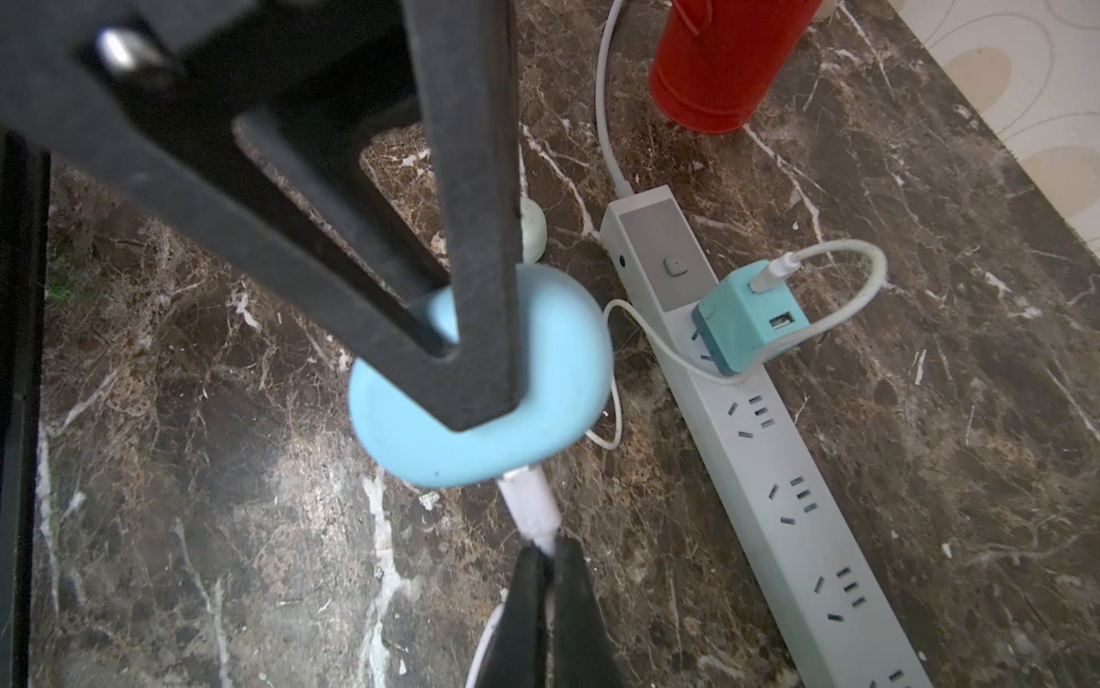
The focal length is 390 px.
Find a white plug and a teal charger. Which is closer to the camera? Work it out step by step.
White plug: at (785, 266), depth ≈ 15.9 cm
Teal charger: at (742, 319), depth ≈ 18.0 cm
Compare the depths: 15.9 < 18.0
Closer to the camera: white plug
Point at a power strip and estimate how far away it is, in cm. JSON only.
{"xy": [842, 632], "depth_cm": 17.8}
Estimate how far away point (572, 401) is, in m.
0.080
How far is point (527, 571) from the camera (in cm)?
8.0
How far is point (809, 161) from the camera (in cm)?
30.4
